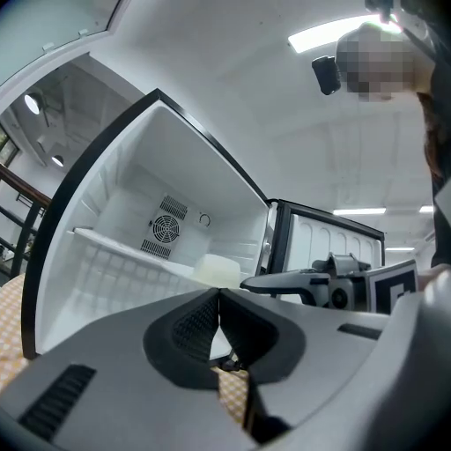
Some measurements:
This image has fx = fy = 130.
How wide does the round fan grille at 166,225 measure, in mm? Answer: ~77 millimetres
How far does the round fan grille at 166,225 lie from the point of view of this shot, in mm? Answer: ~382 millimetres
